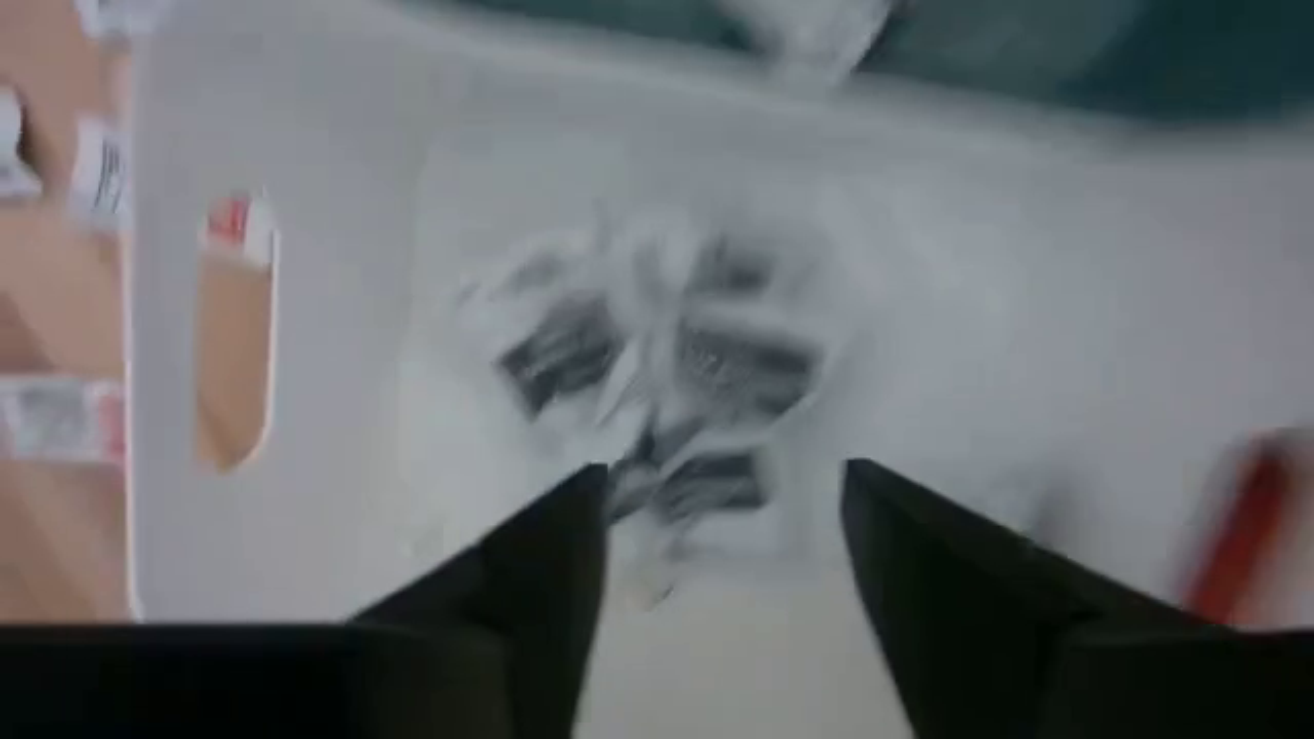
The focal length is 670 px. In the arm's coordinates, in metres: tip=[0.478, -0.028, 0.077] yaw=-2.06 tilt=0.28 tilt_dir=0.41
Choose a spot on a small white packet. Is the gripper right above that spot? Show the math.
Small white packet: pixel (97, 185)
Going straight down, the gripper lands at: (753, 402)
Offset right in the picture ≈ -0.197 m
Offset up in the picture ≈ 0.055 m
Picture right, in the arm's axes = (cos(yaw), sin(yaw)) = (cos(-2.06), sin(-2.06)) = (-0.470, -0.883)
Picture up, in the arm's axes = (-sin(yaw), cos(yaw)) = (0.883, -0.470)
Move = offset right × picture right + offset up × picture up = -0.197 × (-0.470, -0.883) + 0.055 × (0.883, -0.470) = (0.141, 0.148) m
Target = tip + move = (0.478, -0.028) + (0.141, 0.148) = (0.619, 0.120) m
Distance to move = √(0.141² + 0.148²) = 0.204 m
Lined up (within 0.02 m)? 0.204 ≥ 0.02, so no
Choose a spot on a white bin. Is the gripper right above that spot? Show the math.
White bin: pixel (432, 132)
Going straight down, the gripper lands at: (753, 402)
Offset right in the picture ≈ -0.086 m
Offset up in the picture ≈ 0.066 m
Picture right, in the arm's axes = (cos(yaw), sin(yaw)) = (cos(-2.06), sin(-2.06)) = (-0.470, -0.883)
Picture up, in the arm's axes = (-sin(yaw), cos(yaw)) = (0.883, -0.470)
Move = offset right × picture right + offset up × picture up = -0.086 × (-0.470, -0.883) + 0.066 × (0.883, -0.470) = (0.099, 0.045) m
Target = tip + move = (0.478, -0.028) + (0.099, 0.045) = (0.577, 0.017) m
Distance to move = √(0.099² + 0.045²) = 0.109 m
Lined up (within 0.02 m)? 0.109 ≥ 0.02, so no
